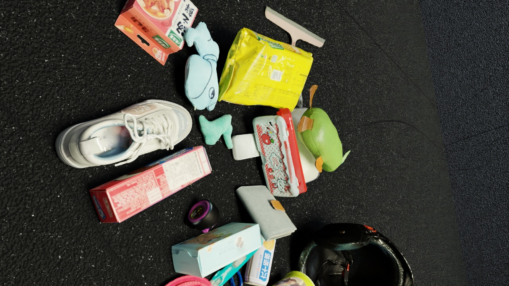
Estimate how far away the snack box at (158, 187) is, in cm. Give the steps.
Edge pixels: (95, 209), (209, 160)
Physical size ≈ 20.8 cm
Size in pixels = √((209 − 95)² + (209 − 160)²) = 124 px
Focal length ≈ 360 px
Depth = focal length × physical size ÷ size in pixels = 360 × 20.8 ÷ 124 = 60.4 cm
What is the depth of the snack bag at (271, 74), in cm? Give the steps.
Edge pixels: (225, 61), (302, 90)
Physical size ≈ 18.3 cm
Size in pixels = √((302 − 225)² + (90 − 61)²) = 82 px
Depth = focal length × physical size ÷ size in pixels = 360 × 18.3 ÷ 82 = 80.3 cm
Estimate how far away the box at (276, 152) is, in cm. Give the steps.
Edge pixels: (279, 109), (297, 196)
Physical size ≈ 20.4 cm
Size in pixels = √((297 − 279)² + (196 − 109)²) = 89 px
Depth = focal length × physical size ÷ size in pixels = 360 × 20.4 ÷ 89 = 82.5 cm
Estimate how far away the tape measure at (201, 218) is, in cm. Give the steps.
Edge pixels: (214, 204), (192, 226)
Physical size ≈ 5.8 cm
Size in pixels = √((214 − 192)² + (226 − 204)²) = 31 px
Depth = focal length × physical size ÷ size in pixels = 360 × 5.8 ÷ 31 = 67.4 cm
